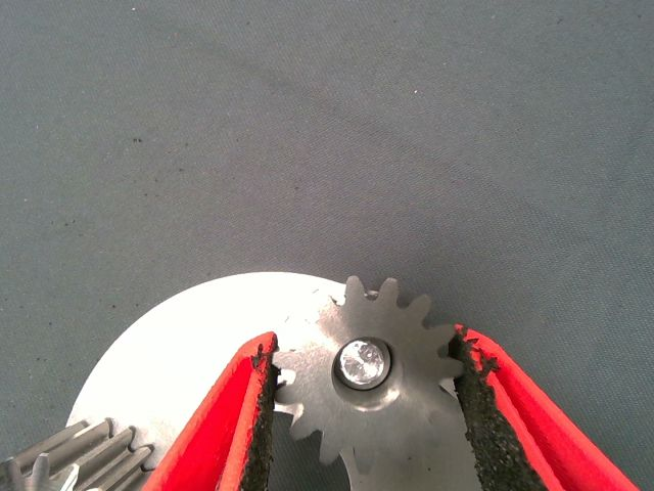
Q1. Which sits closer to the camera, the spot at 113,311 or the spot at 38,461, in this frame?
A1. spot at 38,461

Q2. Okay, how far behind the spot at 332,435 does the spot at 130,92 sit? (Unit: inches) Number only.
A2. 2.5

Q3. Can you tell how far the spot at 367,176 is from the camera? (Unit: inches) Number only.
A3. 5.5

